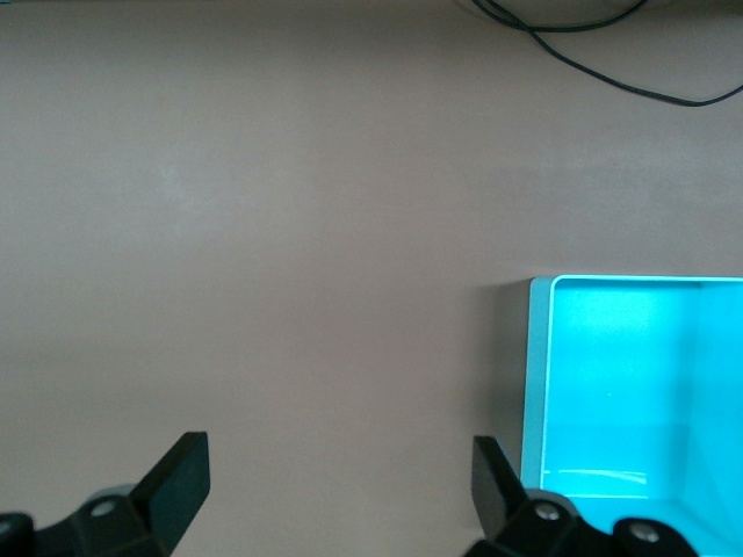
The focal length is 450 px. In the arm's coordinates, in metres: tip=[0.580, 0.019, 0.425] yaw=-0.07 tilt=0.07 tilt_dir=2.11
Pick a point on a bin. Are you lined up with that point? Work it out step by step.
Bin: pixel (540, 384)
Where the gripper would land: (377, 307)
Offset right in the image ~ 0.190 m
Offset up in the image ~ -0.085 m
Image right, in the arm's axes = (cos(yaw), sin(yaw)) = (cos(-0.07), sin(-0.07)) = (0.998, -0.070)
Image up, in the arm's axes = (-sin(yaw), cos(yaw)) = (0.070, 0.998)
Move = offset right * image right + offset up * image up = 0.190 * (0.998, -0.070) + (-0.085) * (0.070, 0.998) = (0.184, -0.098) m
Target = tip + move = (0.580, 0.019) + (0.184, -0.098) = (0.764, -0.079) m
Distance to move = sqrt(0.184**2 + (-0.098)**2) = 0.208 m
Lined up (within 0.02 m)? 0.208 >= 0.02, so no
